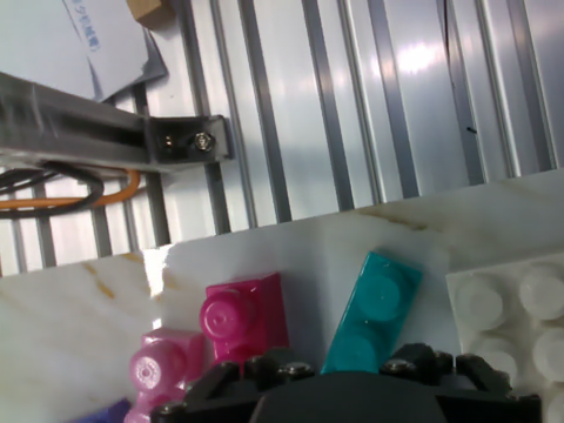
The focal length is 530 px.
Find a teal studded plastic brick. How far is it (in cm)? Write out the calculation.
Pixel: (382, 297)
Opposite edges: (345, 311), (399, 333)
Apparent size = √((399 - 345)² + (333 - 311)²) = 58 px
Actual size ≈ 3.1 cm
Distance = focal length · actual size / apparent size = 530 · 3.1 / 58 = 28.3 cm
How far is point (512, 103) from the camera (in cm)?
31.1
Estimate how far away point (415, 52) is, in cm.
32.0
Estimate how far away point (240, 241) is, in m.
0.329
